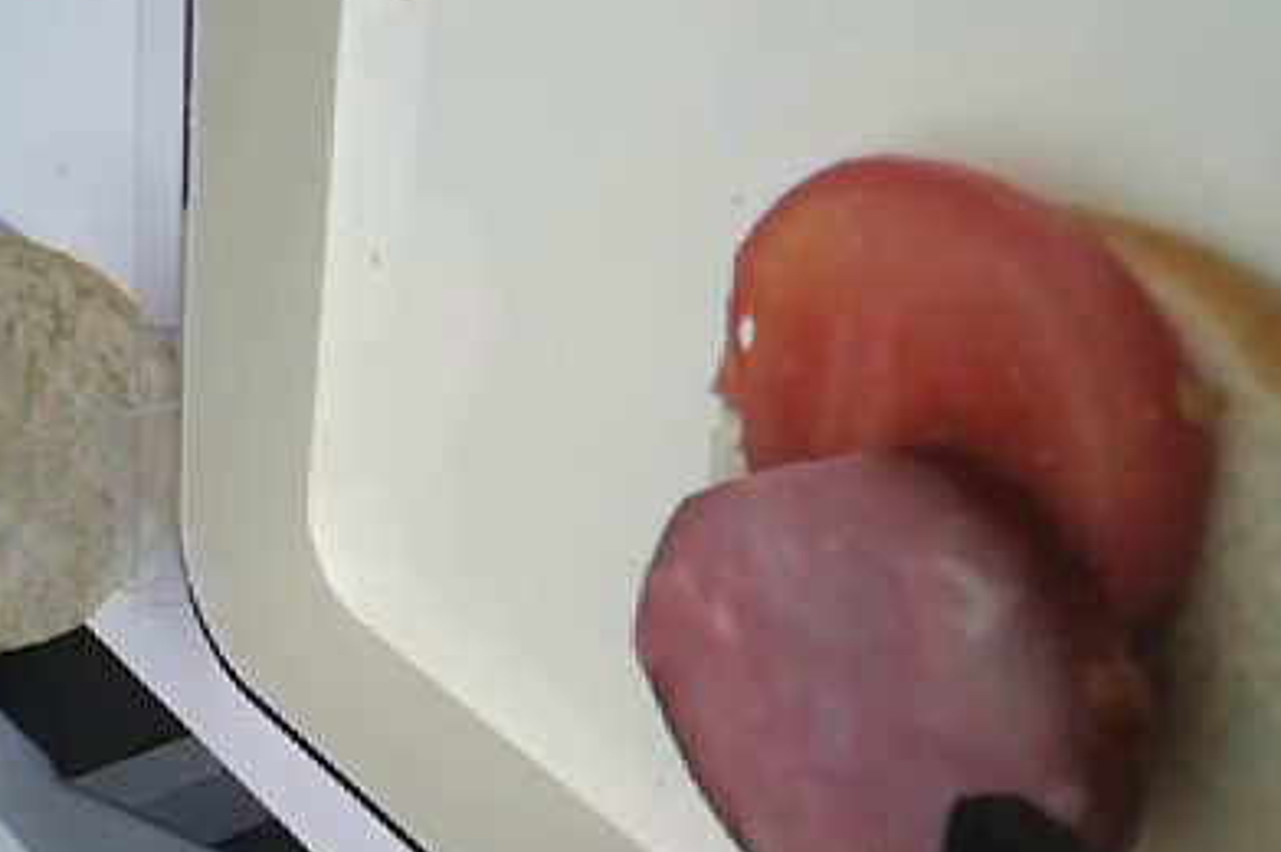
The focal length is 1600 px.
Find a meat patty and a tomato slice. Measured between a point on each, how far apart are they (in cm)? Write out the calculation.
Meat patty: at (876, 653), depth ≈ 16.5 cm
Tomato slice: at (918, 309), depth ≈ 16.5 cm
Difference across the image ≈ 3.6 cm
Depth difference = 16.5 − 16.5 = 0.0 cm
Total distance = √(difference across the image² + depth difference²) = √(3.6² + 0.0²) = 3.6 cm
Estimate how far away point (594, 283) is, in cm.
23.5
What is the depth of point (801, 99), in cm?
19.8
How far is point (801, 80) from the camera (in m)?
0.198
